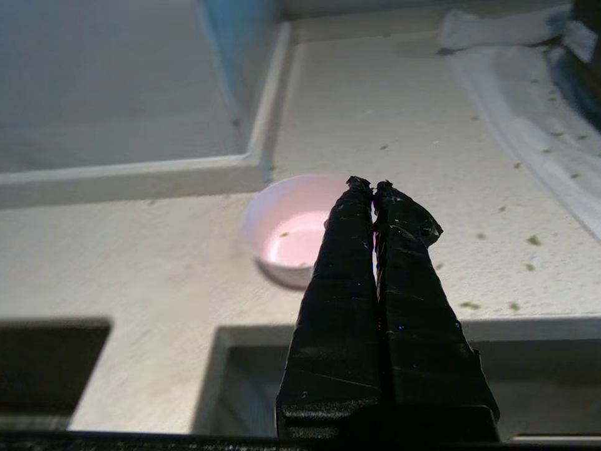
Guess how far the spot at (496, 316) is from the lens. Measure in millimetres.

The depth is 334 millimetres.

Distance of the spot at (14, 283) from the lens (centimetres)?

The depth is 45.1 centimetres.

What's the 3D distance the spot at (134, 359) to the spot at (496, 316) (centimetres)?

The distance is about 31.4 centimetres.

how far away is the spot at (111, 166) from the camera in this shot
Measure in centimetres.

50.6 centimetres or so.

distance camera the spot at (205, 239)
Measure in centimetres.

I'd say 44.5 centimetres.

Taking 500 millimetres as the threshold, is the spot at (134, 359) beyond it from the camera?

No

